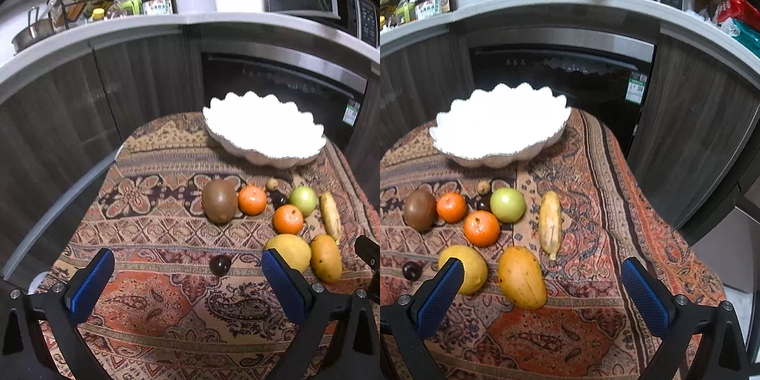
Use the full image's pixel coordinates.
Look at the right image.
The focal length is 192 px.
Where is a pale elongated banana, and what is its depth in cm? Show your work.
Position in the image: (550, 225)
Endpoints: (538, 225), (561, 225)
Span in the image = 561 − 538 = 23 px
True span ≈ 3.0 cm
Distance = focal length × true span / span in the image = 192 × 3.0 / 23 = 25.0 cm
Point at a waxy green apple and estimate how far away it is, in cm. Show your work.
Position in the image: (507, 205)
Endpoints: (506, 186), (508, 223)
Span in the image = √((508 − 506)² + (223 − 186)²) = 37 px
True span ≈ 4.9 cm
Distance = focal length × true span / span in the image = 192 × 4.9 / 37 = 25.4 cm
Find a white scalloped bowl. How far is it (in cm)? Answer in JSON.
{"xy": [502, 135], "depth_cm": 39.7}
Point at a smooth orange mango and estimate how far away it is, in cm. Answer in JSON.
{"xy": [522, 276], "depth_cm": 19.0}
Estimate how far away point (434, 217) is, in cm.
26.0
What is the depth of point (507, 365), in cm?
15.2
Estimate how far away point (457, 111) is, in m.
0.387
